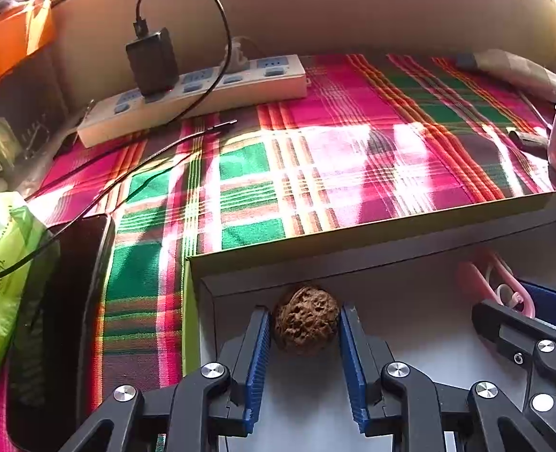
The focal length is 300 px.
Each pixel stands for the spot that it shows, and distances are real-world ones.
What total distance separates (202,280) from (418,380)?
0.314 feet

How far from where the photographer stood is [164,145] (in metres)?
0.247

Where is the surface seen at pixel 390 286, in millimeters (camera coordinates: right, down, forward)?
(55, 30, 135)

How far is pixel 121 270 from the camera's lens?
0.531 ft

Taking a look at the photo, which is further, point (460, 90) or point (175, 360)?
point (460, 90)

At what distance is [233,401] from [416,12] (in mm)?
515

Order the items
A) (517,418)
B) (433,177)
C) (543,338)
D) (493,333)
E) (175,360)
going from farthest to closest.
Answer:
(433,177), (175,360), (493,333), (543,338), (517,418)

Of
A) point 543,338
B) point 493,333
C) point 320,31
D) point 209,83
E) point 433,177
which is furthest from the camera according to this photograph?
point 320,31

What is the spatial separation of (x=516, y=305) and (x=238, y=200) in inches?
6.72

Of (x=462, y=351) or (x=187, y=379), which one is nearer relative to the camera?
(x=187, y=379)

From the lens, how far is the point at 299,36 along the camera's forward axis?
0.368m

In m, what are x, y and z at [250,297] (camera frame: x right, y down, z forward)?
(-0.014, 0.034, 0.141)

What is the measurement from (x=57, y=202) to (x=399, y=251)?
0.284 m

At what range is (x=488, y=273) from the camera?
0.116 metres

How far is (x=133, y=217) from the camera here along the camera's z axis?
0.191m

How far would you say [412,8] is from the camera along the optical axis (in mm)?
329

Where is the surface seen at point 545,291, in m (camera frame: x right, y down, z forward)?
(0.124, 0.029, 0.093)

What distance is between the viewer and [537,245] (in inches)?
5.26

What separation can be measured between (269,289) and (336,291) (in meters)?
0.032

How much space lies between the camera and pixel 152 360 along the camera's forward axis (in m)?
0.126

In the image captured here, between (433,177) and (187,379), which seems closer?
(187,379)

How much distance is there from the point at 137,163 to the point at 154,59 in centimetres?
11.2

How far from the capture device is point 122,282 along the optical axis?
15.6 centimetres
